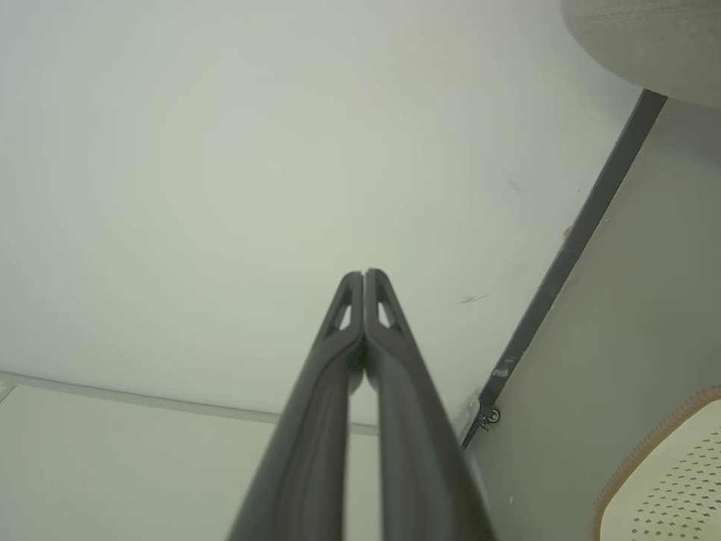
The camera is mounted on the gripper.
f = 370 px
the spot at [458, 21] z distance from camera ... 59.3 centimetres
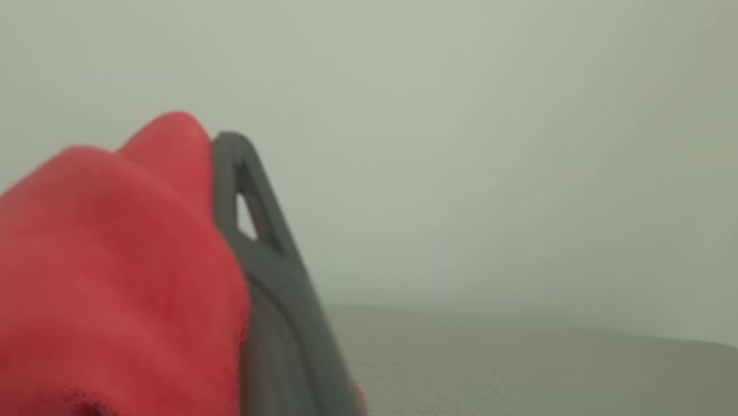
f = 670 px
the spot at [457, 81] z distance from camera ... 94.8 centimetres
